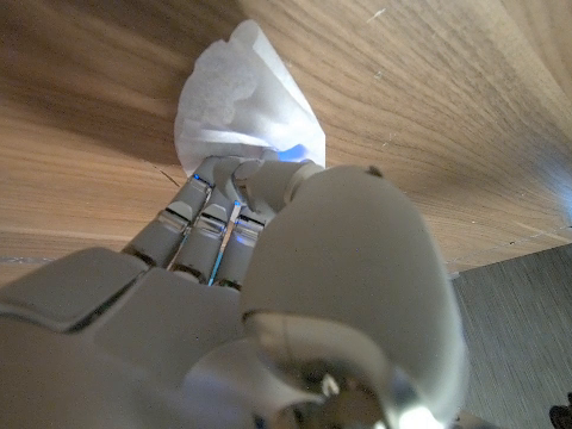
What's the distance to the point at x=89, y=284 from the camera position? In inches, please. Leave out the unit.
2.2
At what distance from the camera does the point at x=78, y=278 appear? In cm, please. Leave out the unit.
5.7
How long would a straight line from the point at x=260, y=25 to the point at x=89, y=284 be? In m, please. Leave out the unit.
0.098
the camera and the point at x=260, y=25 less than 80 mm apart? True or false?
false
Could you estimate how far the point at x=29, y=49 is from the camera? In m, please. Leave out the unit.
0.089
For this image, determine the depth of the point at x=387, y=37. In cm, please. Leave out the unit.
12.0
